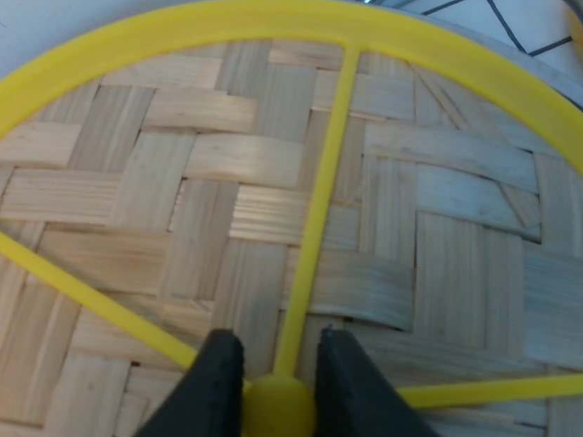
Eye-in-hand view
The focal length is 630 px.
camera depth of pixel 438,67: 6 in.
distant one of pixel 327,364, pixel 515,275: Pixel 515,275.
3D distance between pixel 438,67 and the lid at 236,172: 2 in.
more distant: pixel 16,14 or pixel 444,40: Pixel 16,14.
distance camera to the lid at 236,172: 6 in.
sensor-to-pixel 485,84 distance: 6 in.
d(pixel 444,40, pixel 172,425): 5 in.
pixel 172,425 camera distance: 3 in.
